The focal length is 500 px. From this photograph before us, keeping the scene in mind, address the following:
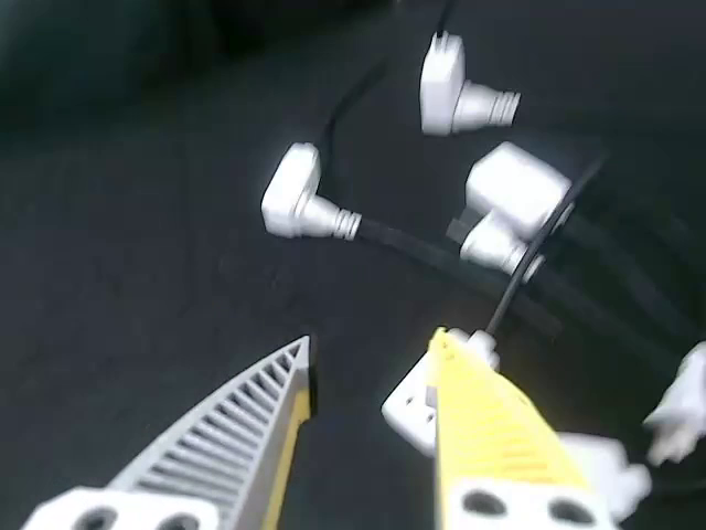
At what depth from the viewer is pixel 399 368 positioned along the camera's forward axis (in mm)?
248

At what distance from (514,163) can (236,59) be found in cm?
24.6

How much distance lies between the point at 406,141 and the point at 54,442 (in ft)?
0.872

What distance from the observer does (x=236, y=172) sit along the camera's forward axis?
1.115 ft

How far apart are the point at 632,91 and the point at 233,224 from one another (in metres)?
0.261

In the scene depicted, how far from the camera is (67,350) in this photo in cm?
29.4

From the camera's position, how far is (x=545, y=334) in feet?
0.797

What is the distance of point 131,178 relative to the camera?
358mm

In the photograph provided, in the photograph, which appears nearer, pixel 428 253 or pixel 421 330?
pixel 421 330

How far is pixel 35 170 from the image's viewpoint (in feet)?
1.264

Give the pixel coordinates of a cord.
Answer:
[410,407]

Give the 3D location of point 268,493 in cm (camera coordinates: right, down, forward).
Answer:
(-1.2, 4.0, 8.6)

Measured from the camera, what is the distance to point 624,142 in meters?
0.291

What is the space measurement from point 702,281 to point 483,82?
0.179 meters

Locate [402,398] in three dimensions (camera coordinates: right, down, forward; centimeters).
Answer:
(2.9, 6.7, 24.0)

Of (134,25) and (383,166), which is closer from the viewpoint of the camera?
(383,166)

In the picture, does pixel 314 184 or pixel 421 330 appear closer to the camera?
pixel 421 330

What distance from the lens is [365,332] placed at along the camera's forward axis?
0.855 ft
